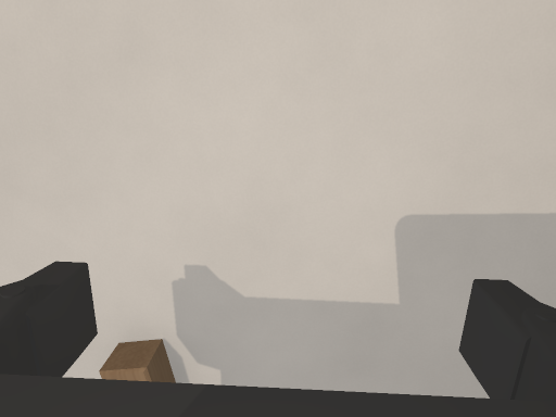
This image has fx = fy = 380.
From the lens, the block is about 15.7 cm away.
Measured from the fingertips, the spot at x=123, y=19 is 10.8 cm away.
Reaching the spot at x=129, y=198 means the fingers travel 6.0 cm left, 1.8 cm up and 4.8 cm forward.
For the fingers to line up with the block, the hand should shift 5.9 cm left.
